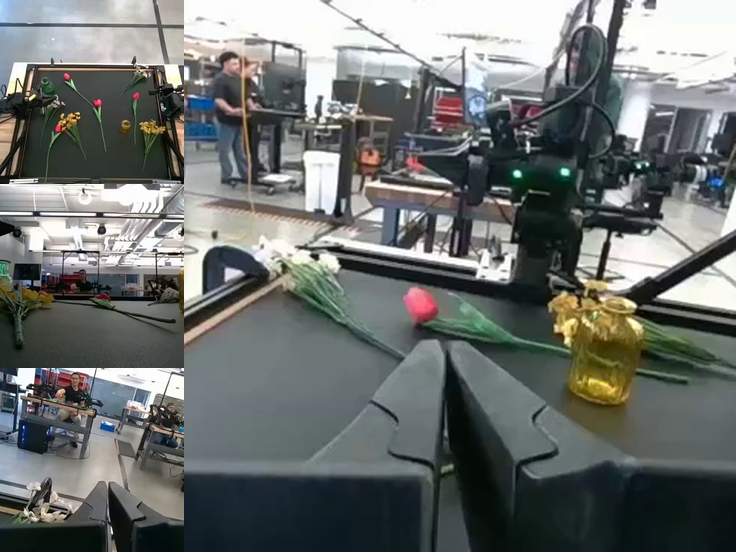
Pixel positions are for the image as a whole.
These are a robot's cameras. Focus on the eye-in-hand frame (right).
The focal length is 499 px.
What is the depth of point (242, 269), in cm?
69.1
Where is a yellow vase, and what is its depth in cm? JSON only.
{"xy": [602, 345], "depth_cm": 46.9}
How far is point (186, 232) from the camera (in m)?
4.15
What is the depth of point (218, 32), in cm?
504.3
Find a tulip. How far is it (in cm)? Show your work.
Position in the image: (422, 304)
Edges: (412, 287), (429, 321)
Apparent size = sqrt((429 - 412)**2 + (321 - 287)**2) = 38 px
True size ~ 4.9 cm
Distance from the camera = focal length * true size / apparent size = 499 * 4.9 / 38 = 64.3 cm
